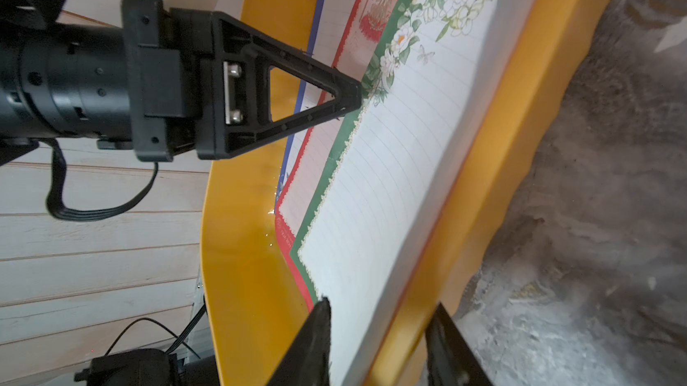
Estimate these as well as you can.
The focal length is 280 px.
how far left or right do the fingers have to go to be in line with the stationery paper at (x=437, y=12)
1. 2.9 cm to the left
2. 2.9 cm to the right
2. 2.9 cm to the right

Approach-axis distance from fingertips to the stationery paper at (x=437, y=12), please.
1. 9.8 cm
2. 16.0 cm
1. 9.8 cm

